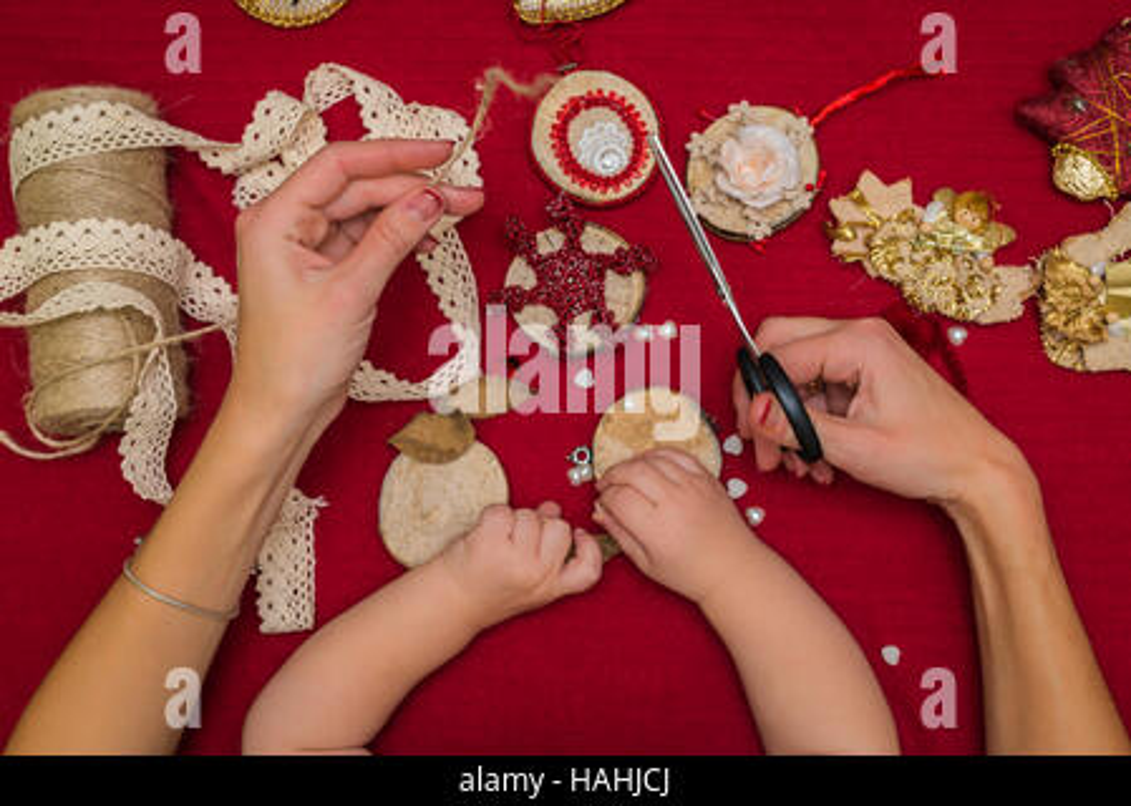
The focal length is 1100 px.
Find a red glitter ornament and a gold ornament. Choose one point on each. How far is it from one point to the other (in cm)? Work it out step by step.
Red glitter ornament: at (568, 270), depth ≈ 54.5 cm
Gold ornament: at (930, 248), depth ≈ 55.6 cm
Gap across the image ≈ 18.4 cm
Depth gap = 55.6 - 54.5 = 1.1 cm
Straight-line distance = √(gap across the image² + depth gap²) = √(18.4² + 1.1²) = 18.4 cm
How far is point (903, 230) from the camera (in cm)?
55.6
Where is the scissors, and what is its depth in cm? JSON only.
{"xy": [749, 351], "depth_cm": 51.2}
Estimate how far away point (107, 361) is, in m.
0.512
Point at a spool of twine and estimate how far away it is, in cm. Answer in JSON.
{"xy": [94, 338], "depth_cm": 51.5}
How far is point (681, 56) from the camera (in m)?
0.585
